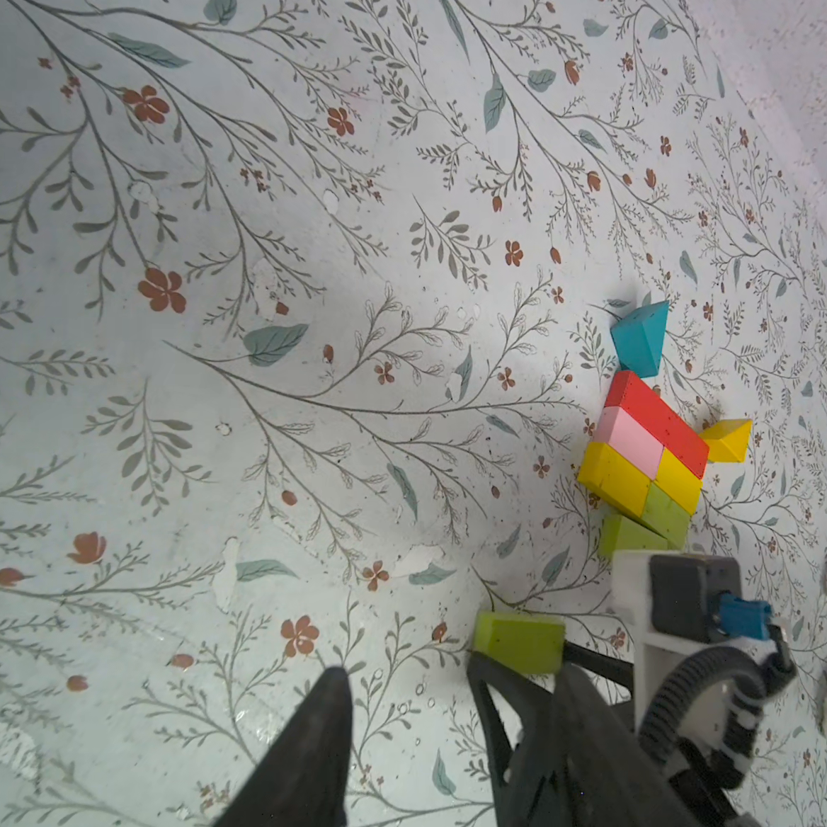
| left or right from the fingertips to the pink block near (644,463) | right |
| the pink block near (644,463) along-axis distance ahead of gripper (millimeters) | 249 |
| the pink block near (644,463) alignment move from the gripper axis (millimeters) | 141 to the right, 103 down |
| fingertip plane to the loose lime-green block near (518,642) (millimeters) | 137 |
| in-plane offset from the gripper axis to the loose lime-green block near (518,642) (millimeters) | 35 to the right, 152 down |
